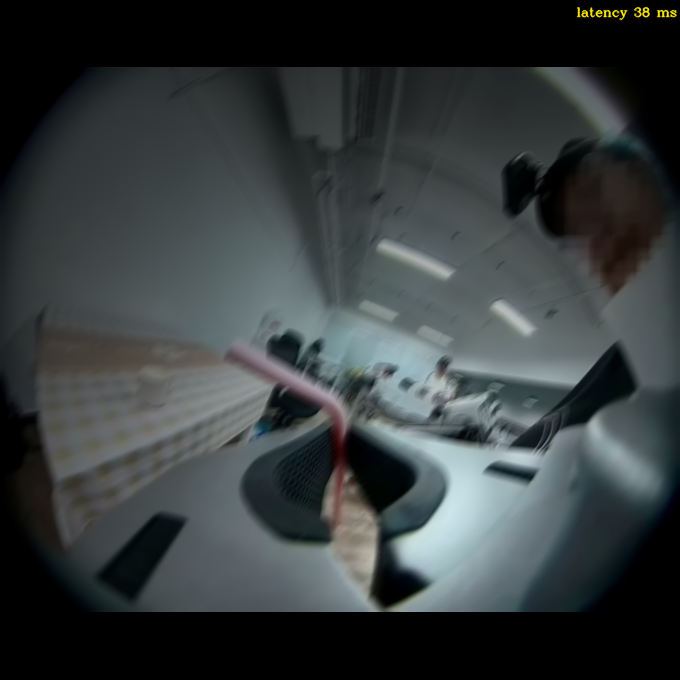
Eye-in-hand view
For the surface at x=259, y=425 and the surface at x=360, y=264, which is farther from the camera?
the surface at x=360, y=264
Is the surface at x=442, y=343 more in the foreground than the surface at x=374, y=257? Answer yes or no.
no
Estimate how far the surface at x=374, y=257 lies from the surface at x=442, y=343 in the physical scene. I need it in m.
3.61 m
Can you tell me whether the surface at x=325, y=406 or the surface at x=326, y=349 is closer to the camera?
the surface at x=325, y=406
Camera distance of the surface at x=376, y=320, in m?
5.07 m
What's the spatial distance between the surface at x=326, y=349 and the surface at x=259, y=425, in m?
3.98 m
